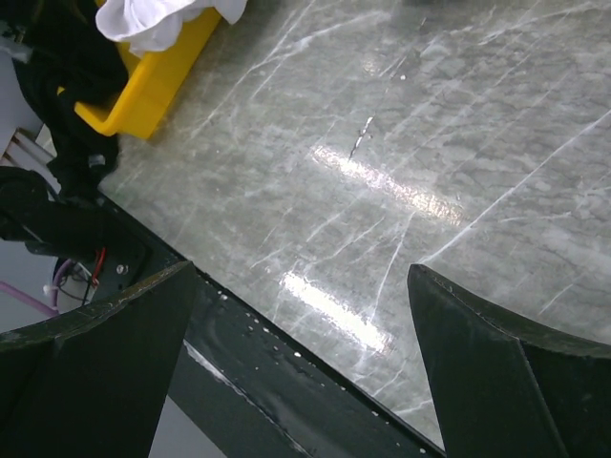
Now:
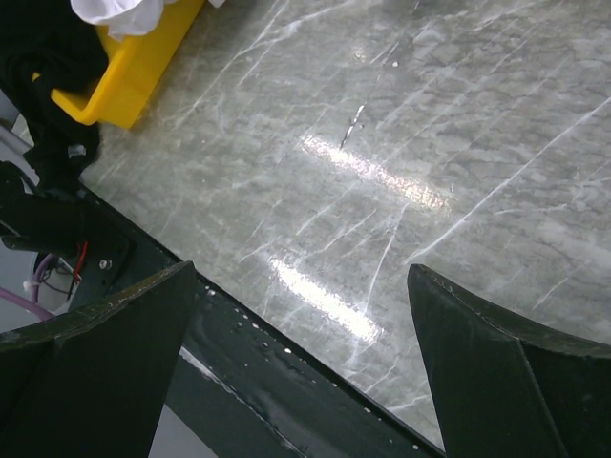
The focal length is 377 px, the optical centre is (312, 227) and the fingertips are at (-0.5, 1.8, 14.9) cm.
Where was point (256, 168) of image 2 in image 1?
[268, 177]
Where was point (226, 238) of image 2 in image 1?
[238, 245]
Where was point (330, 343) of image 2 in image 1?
[339, 348]
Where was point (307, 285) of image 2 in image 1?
[317, 291]
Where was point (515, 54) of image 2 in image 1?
[519, 68]
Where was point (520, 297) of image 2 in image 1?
[526, 303]
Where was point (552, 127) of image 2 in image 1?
[556, 137]
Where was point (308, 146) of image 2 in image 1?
[319, 156]
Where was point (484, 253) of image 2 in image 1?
[490, 260]
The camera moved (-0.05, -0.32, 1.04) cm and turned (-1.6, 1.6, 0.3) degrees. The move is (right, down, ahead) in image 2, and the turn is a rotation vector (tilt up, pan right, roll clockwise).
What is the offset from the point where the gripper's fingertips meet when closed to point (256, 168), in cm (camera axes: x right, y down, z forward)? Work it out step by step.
Match in image 1: (268, 177)
Lens distortion: small
Without the rotation = (268, 177) rotated by (1.6, -1.6, -0.3) degrees = (257, 166)
Parallax in y = 166 - 168 = -2 px, too small to triangulate
Depth ≈ 36.6 cm
Right of the camera = (x - centre x) * depth / focal length = (256 - 312) * 36.6 / 377 = -5.4 cm
Down from the camera = (y - centre y) * depth / focal length = (168 - 227) * 36.6 / 377 = -5.7 cm
Offset = (right, down, depth) - fingertips = (-5.4, -5.7, 36.6) - (-0.5, 1.8, 14.9) = (-4.9, -7.5, 21.7) cm
If I closed now, would that point be between the fingertips? no
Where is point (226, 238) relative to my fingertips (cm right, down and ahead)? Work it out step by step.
Match in image 1: (238, 245)
Lens distortion: small
Without the rotation = (238, 245) rotated by (1.6, -1.6, -0.3) degrees = (227, 235)
Parallax in y = 235 - 238 = -3 px, too small to triangulate
Depth ≈ 36.7 cm
Right of the camera = (x - centre x) * depth / focal length = (226 - 312) * 36.7 / 377 = -8.4 cm
Down from the camera = (y - centre y) * depth / focal length = (238 - 227) * 36.7 / 377 = 1.1 cm
Offset = (right, down, depth) - fingertips = (-8.4, 1.1, 36.7) - (-0.5, 1.8, 14.9) = (-7.9, -0.7, 21.8) cm
If I closed now, would that point be between the fingertips? no
